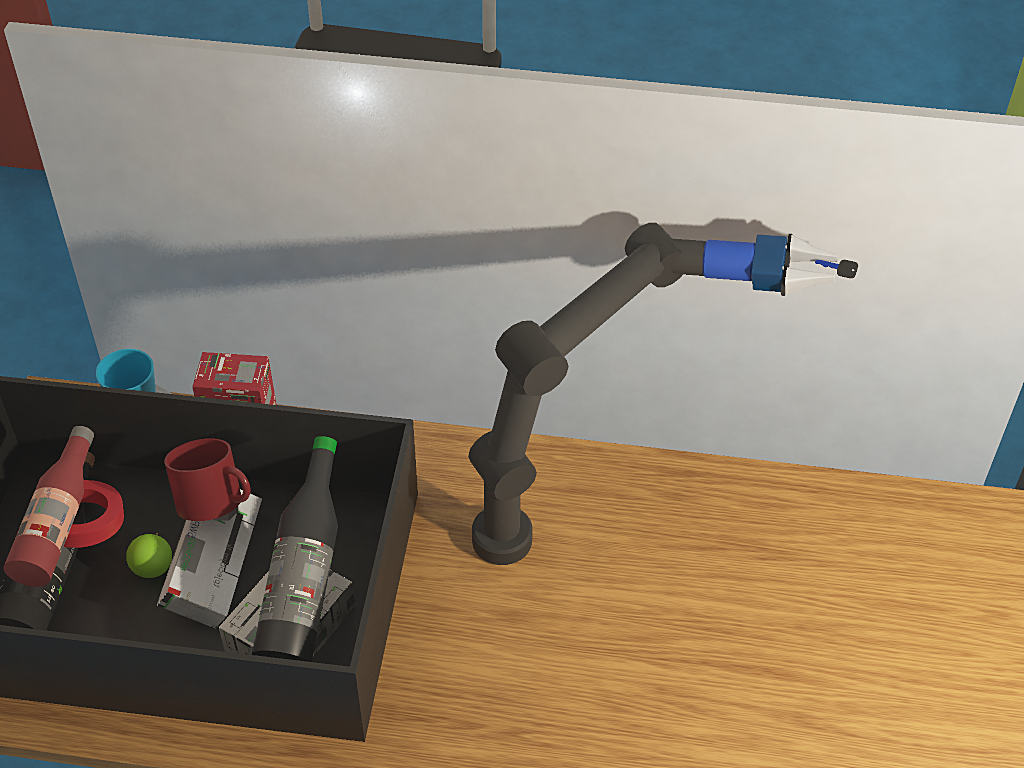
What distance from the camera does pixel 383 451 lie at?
2.13m

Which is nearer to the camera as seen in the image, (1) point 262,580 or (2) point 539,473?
(1) point 262,580

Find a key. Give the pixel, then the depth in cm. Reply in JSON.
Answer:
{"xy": [842, 267], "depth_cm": 212.4}

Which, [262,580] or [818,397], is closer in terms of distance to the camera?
[262,580]

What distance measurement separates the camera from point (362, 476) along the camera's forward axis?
7.164ft

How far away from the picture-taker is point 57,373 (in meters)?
3.24

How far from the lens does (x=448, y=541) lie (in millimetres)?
2158

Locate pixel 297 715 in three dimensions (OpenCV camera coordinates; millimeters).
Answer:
(-271, 418, 1921)

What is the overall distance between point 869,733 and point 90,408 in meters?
1.15

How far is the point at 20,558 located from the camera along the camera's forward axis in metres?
1.92

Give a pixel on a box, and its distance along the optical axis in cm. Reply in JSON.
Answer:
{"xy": [209, 565], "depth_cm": 205.6}

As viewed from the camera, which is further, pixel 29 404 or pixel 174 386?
pixel 174 386

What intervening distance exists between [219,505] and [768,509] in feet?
2.56

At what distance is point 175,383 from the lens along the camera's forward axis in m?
2.71

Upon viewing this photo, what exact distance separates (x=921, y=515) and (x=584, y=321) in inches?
24.01

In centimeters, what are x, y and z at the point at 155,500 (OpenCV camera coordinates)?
(-51.5, 16.8, 219.9)

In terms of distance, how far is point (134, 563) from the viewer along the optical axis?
2.07 meters

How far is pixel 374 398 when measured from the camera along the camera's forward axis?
104.92 inches

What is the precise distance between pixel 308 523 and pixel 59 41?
798 millimetres
